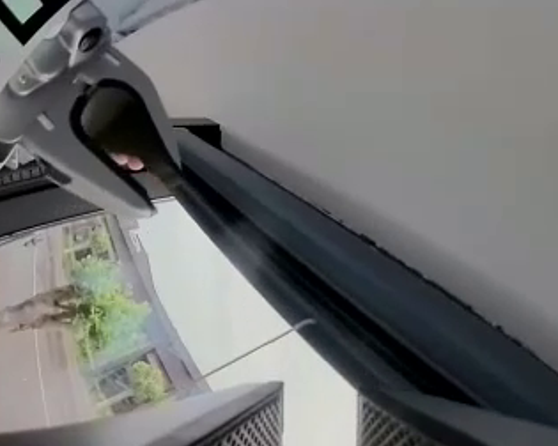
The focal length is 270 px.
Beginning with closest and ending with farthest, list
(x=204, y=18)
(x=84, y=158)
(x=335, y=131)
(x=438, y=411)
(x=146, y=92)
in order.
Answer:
1. (x=438, y=411)
2. (x=84, y=158)
3. (x=146, y=92)
4. (x=335, y=131)
5. (x=204, y=18)

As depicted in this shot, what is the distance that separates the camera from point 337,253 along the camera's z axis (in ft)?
0.565

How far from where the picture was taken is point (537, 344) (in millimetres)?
166

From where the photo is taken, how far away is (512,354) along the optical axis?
11.0cm

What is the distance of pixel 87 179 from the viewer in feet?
0.459

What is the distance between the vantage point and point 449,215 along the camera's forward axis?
0.228 metres

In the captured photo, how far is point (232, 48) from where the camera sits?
45.9 centimetres

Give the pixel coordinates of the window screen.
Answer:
[371, 305]

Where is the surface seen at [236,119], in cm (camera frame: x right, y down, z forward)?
(-8.2, -19.5, 49.6)

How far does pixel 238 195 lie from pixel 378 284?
0.145 meters

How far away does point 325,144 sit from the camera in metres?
0.337

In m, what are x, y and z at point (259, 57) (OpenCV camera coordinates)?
(-0.037, -0.267, 0.404)

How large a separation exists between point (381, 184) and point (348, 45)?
0.549ft

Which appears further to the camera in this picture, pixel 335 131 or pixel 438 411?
pixel 335 131

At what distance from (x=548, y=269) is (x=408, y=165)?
167 mm

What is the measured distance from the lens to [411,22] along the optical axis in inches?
8.22

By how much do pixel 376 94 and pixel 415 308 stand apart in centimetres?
22.8

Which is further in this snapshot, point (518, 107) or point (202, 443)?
point (518, 107)
